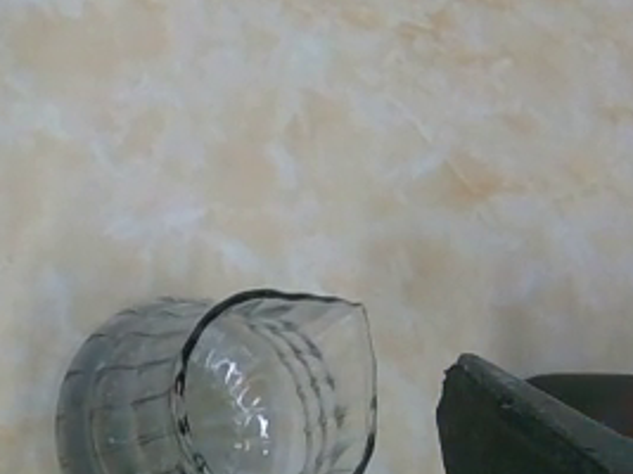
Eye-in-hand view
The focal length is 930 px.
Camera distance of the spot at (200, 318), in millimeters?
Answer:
313mm
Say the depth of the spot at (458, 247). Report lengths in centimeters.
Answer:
50.2cm
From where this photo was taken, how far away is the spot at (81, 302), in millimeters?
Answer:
382mm
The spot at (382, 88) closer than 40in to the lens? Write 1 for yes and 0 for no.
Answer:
1
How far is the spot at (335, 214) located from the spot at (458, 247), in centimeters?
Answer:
7.5cm
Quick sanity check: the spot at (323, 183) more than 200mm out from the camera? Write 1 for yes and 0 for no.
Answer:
1
